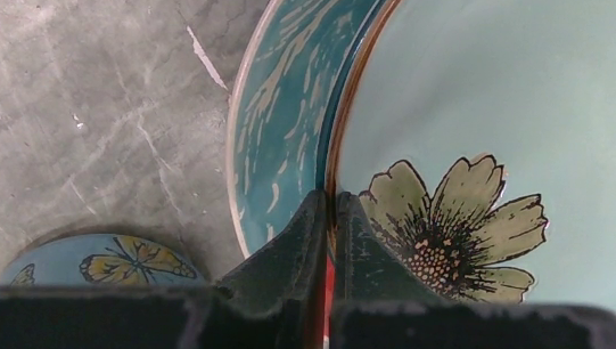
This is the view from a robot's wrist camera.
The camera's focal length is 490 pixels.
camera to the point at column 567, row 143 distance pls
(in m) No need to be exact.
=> 0.17
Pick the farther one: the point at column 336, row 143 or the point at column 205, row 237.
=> point at column 205, row 237
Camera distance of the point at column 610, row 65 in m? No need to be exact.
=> 0.15
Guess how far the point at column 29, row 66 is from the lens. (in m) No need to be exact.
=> 0.17
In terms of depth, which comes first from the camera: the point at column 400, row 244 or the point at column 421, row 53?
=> point at column 421, row 53
